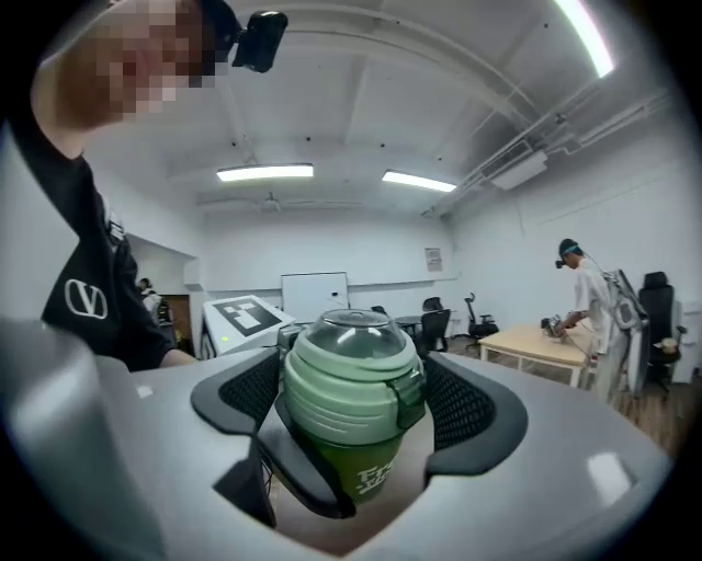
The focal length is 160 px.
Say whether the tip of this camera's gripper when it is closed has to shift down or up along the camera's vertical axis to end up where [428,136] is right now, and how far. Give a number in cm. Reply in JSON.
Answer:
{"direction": "up", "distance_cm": 208.6}

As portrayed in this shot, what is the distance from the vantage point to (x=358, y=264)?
334.0 centimetres

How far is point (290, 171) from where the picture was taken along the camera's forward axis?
5.978 feet

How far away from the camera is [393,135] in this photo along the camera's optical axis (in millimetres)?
1935

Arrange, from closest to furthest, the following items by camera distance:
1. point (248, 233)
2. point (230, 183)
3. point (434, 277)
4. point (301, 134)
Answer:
1. point (301, 134)
2. point (230, 183)
3. point (248, 233)
4. point (434, 277)

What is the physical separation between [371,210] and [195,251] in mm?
3766

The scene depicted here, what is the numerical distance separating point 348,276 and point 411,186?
7.410 ft

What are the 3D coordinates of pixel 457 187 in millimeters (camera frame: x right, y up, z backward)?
(2186, 1715, -2765)

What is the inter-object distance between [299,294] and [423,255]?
284.3 centimetres

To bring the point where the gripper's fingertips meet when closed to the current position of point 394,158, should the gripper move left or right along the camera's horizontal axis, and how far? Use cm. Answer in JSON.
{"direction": "right", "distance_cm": 74.7}

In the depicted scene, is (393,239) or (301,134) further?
(393,239)

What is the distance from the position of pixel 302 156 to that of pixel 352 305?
9.139 ft

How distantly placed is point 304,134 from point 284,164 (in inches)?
24.59

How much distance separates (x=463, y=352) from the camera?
8.756ft

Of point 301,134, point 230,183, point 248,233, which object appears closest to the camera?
point 301,134

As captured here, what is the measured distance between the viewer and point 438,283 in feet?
11.996

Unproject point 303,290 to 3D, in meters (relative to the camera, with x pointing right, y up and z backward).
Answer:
(-0.843, -0.329, -2.952)

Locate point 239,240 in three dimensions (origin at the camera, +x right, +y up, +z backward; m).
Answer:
(-2.208, 0.654, -2.948)

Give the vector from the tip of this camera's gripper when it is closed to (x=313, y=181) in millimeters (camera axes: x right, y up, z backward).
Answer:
(-648, 1715, -2633)

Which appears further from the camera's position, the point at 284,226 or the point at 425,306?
the point at 284,226

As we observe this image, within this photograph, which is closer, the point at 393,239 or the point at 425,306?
the point at 425,306

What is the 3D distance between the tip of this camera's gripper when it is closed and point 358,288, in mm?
3227

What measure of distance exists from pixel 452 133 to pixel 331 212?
2.608 m

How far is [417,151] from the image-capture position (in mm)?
2208

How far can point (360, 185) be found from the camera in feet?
9.696

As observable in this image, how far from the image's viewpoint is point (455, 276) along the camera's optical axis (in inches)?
148.04

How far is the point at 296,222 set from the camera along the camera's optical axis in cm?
320.2
